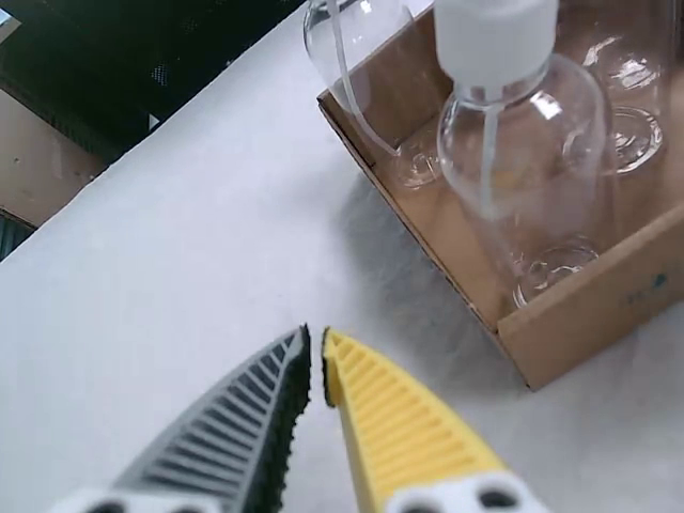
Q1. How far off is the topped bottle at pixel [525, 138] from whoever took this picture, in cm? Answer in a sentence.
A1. The z-distance from the camera to the topped bottle at pixel [525, 138] is 9.8 centimeters.

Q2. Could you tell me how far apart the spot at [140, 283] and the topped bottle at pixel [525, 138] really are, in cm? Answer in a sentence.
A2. The actual distance between the spot at [140, 283] and the topped bottle at pixel [525, 138] is close to 22.9 centimeters.

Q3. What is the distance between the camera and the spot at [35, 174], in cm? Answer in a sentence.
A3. From where the picture was taken, the spot at [35, 174] is about 64.3 centimeters away.

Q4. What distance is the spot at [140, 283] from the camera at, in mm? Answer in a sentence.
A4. In this image, the depth of the spot at [140, 283] is roughly 271 millimeters.

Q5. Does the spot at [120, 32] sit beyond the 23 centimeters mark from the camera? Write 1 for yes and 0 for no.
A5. 1

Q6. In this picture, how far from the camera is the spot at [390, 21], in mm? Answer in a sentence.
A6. The spot at [390, 21] is at a depth of 161 millimeters.

